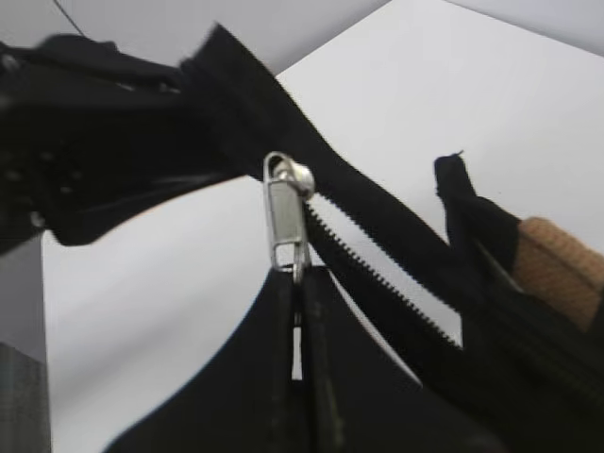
Which is further into the scene, the surface at (20, 36) or the surface at (562, 133)?
(A) the surface at (20, 36)
(B) the surface at (562, 133)
A
Depth of the surface at (98, 397) from the viewer?
(A) 0.206 m
(B) 0.387 m
B
What is the depth value of the surface at (408, 75)?
(A) 0.482 m
(B) 0.311 m
A
Seen from the camera, which is farther off, the surface at (70, 368) or the surface at (324, 117)?
(A) the surface at (70, 368)
(B) the surface at (324, 117)
B
For the log: distance between the surface at (98, 397) and the surface at (70, 368)?
(A) 0.113 m
(B) 0.057 m
B
What's the distance to the surface at (553, 86) from the camera position?
(A) 0.196 m
(B) 0.397 m
B
